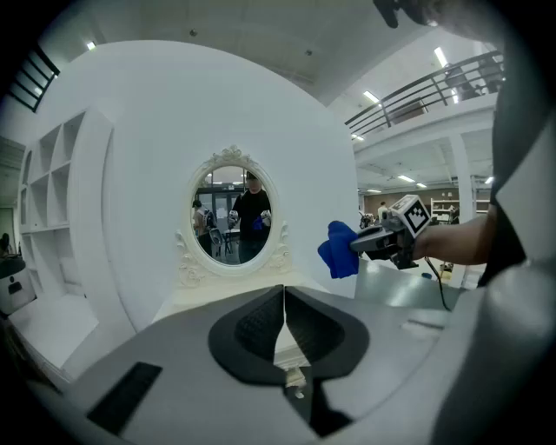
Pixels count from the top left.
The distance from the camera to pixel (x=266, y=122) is 29 inches.
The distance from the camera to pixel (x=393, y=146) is 77 inches.
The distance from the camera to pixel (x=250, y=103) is 27 inches.
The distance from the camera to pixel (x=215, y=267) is 26 inches.
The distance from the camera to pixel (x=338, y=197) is 39 inches.
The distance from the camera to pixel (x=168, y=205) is 22 inches.
